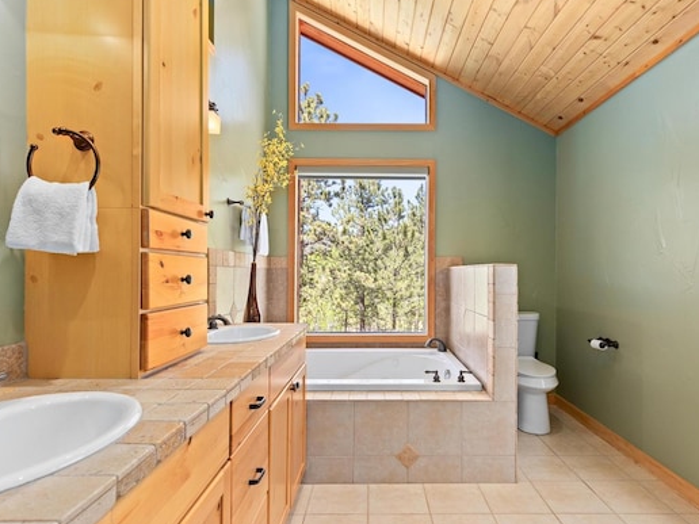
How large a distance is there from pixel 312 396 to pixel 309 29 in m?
3.06

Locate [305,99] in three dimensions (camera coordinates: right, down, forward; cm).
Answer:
(-36, -139, 352)

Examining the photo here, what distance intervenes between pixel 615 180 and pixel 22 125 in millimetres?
2991

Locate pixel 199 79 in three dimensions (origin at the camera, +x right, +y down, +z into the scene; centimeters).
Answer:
(-51, -63, 144)

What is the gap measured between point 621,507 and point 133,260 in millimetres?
2354

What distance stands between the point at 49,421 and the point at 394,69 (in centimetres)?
347

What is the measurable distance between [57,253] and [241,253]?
65.7 inches

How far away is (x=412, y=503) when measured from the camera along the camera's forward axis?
6.46 ft

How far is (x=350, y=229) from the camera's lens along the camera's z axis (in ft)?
11.4

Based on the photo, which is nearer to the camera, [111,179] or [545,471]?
[111,179]

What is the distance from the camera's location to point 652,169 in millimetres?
2209

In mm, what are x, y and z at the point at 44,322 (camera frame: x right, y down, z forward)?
(-775, 157, 1093)

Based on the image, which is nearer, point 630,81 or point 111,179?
point 111,179

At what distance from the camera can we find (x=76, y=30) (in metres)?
1.12

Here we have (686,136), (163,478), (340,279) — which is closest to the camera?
(163,478)

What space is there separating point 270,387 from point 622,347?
2.22 meters

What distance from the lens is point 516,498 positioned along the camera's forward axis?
1.96 m

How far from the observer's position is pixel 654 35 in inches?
82.4

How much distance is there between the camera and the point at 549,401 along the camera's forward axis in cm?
325

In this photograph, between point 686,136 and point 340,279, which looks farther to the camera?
point 340,279

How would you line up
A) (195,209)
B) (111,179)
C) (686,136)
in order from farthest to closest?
(686,136), (195,209), (111,179)

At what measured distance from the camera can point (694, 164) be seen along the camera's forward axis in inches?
74.9

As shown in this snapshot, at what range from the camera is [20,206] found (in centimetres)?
98
